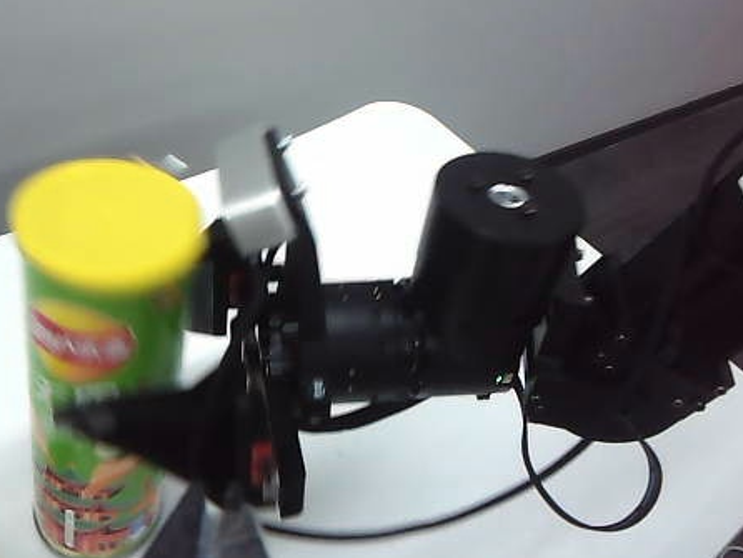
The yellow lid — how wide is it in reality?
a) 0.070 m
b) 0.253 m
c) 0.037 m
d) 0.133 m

a) 0.070 m

